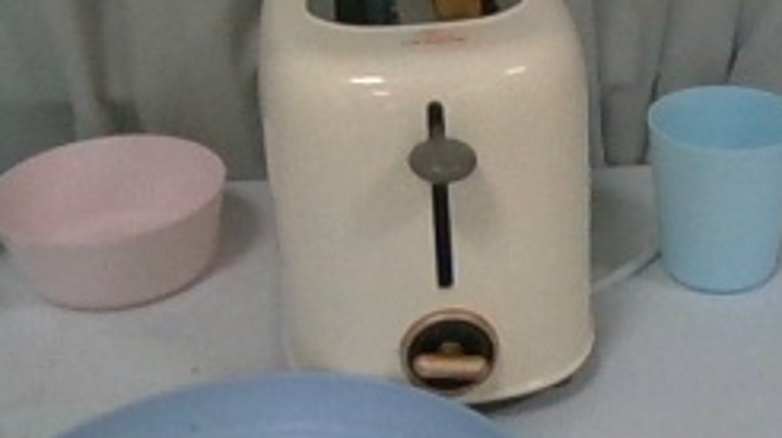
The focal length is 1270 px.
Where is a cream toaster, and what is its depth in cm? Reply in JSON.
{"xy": [421, 131], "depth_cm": 47.0}
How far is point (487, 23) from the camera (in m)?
0.49
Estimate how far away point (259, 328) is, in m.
0.62
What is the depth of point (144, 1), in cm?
65.4
